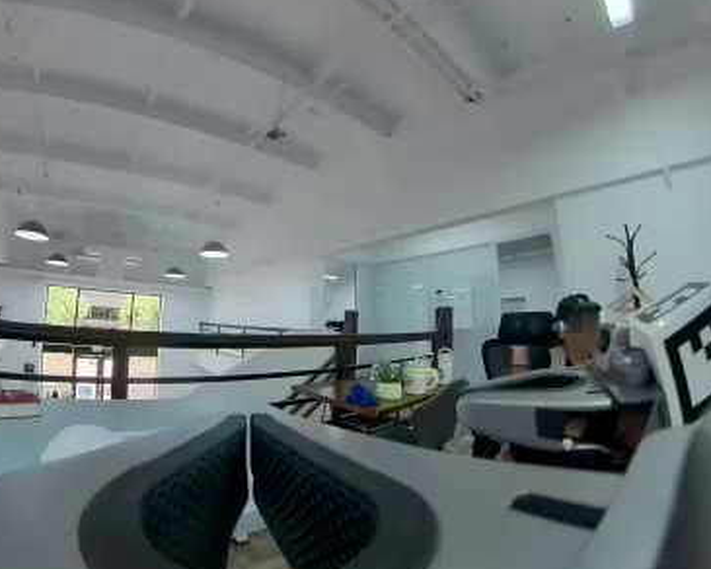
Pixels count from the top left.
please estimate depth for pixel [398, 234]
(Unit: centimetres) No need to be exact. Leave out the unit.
441
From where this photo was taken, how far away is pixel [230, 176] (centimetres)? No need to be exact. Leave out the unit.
511
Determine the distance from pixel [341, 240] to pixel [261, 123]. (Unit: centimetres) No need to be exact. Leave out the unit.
227
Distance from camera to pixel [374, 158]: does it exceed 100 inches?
yes
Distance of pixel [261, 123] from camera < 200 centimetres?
no
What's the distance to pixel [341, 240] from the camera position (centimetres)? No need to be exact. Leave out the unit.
499
